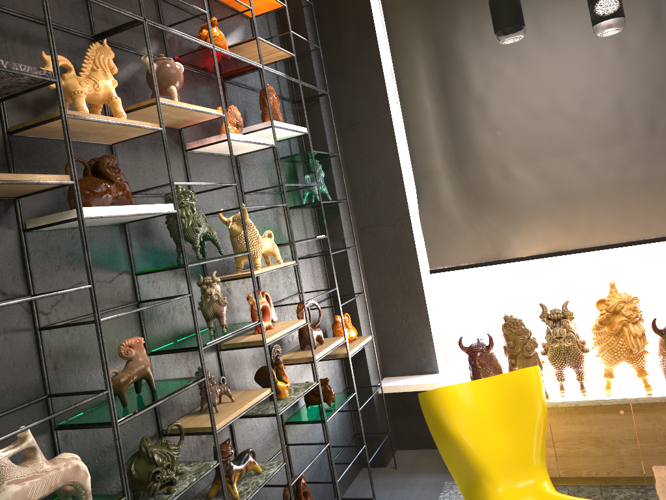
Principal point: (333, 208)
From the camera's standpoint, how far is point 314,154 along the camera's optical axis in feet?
12.8

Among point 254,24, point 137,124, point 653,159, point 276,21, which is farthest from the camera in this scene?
point 276,21

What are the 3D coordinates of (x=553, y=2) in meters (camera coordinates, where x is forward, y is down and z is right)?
(3.91, -1.40, 1.50)

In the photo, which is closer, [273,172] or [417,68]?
[273,172]

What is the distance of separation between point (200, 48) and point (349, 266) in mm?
1896

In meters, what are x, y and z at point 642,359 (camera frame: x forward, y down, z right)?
(3.24, 0.85, 1.74)

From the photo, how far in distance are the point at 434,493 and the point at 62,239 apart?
2821mm

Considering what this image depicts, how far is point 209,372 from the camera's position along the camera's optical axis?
2.50 metres

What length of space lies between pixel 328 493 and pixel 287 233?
5.50 ft

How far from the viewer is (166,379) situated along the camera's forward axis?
7.65 feet

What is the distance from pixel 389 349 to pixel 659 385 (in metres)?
1.82

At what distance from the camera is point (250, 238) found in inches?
115

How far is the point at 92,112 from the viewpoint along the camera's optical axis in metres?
2.23

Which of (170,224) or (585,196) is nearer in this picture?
(170,224)

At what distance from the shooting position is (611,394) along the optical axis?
3.34 metres

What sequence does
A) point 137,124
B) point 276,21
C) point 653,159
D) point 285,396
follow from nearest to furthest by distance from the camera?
point 137,124
point 285,396
point 653,159
point 276,21

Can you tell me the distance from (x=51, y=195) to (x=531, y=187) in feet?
10.0

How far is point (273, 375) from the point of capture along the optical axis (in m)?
2.89

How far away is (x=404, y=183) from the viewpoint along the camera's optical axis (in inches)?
171

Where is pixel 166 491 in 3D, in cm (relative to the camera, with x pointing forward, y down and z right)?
(206, 101, -60)

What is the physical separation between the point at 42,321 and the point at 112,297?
13.2 inches

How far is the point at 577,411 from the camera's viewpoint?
11.1ft

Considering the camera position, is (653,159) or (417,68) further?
(417,68)
